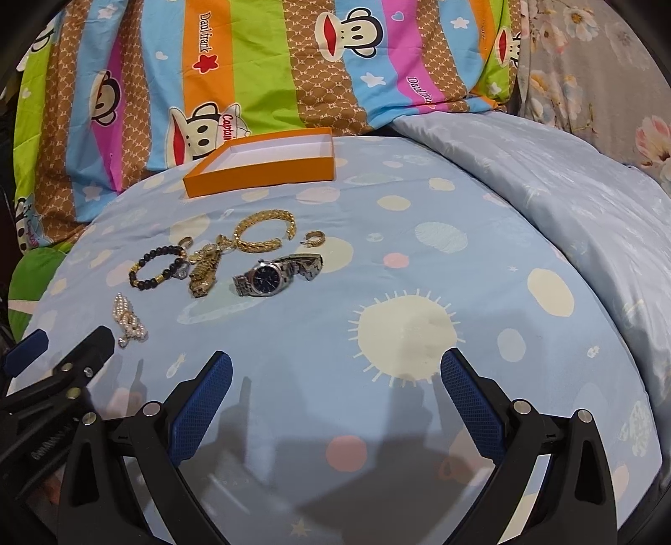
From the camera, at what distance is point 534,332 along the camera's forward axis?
141mm

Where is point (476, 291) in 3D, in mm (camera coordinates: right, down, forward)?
(102, 7, 170)

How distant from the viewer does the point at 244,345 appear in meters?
0.150

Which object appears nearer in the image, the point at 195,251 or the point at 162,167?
the point at 195,251

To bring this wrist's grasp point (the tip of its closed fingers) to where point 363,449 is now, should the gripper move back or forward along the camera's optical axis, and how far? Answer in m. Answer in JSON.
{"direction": "back", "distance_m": 0.023}

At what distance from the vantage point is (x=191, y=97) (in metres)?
0.434

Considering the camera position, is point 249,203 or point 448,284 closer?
point 448,284

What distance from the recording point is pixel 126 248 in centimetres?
24.1

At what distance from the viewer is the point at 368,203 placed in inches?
10.30

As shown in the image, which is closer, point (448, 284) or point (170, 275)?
point (448, 284)

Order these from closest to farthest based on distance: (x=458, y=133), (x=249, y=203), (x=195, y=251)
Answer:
1. (x=195, y=251)
2. (x=249, y=203)
3. (x=458, y=133)

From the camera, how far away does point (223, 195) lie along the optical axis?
30.1 cm

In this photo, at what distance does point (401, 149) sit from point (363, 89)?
280 millimetres

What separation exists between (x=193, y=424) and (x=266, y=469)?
0.180ft

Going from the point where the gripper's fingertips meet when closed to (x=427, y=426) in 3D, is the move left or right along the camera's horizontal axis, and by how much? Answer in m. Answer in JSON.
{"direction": "right", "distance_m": 0.044}

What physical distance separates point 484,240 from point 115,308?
346 mm

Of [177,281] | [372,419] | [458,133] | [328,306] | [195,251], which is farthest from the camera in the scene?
[458,133]

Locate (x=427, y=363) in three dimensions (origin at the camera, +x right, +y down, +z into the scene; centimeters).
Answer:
(5.1, 4.6, 13.6)

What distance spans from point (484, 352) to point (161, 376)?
20.4 centimetres

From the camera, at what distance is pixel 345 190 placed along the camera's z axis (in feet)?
0.939

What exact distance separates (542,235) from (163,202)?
0.504 m

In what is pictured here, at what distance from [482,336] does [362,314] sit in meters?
0.080

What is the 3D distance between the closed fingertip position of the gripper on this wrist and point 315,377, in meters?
0.021

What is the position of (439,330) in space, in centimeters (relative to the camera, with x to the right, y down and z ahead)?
(6.3, 3.0, 15.0)

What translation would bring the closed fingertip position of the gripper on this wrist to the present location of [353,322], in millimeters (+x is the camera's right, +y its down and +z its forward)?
(9, -12, 30)

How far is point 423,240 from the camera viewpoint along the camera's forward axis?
213 mm

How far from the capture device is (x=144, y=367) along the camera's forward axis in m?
0.136
